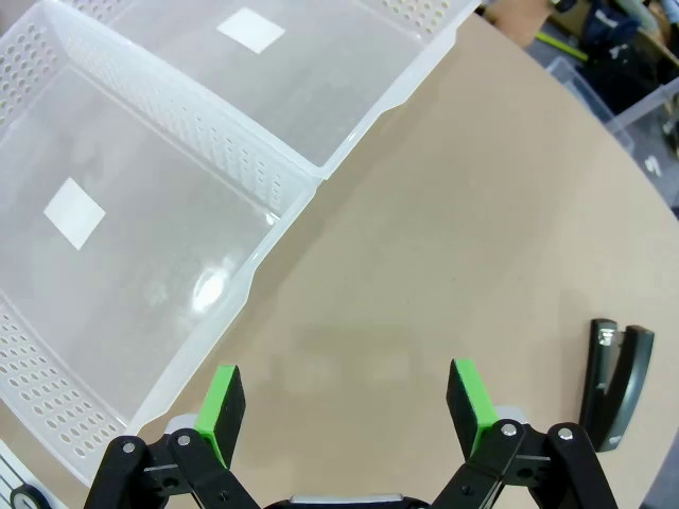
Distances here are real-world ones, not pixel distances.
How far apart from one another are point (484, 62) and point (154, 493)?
1.285 ft

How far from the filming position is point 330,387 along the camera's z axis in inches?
10.05

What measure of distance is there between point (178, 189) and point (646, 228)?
0.454 m

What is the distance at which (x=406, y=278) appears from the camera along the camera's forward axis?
0.899 ft

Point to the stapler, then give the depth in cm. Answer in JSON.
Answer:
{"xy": [615, 385], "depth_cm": 24.9}

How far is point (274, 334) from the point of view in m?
0.255

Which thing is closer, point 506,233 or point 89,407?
point 89,407

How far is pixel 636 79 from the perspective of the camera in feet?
3.704

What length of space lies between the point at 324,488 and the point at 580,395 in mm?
236

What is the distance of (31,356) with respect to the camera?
0.199 m

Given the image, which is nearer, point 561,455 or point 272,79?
point 561,455

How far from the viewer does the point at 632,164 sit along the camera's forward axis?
0.332 metres

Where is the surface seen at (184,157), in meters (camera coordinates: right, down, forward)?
(-0.114, -0.077, 0.259)

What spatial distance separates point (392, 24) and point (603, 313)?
0.329m

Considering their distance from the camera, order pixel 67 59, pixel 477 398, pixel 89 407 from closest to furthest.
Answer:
pixel 477 398
pixel 89 407
pixel 67 59

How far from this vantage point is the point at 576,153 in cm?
31.7

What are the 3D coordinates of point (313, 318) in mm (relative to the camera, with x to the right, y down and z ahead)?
(-18, 38, 260)

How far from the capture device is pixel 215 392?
0.115 m
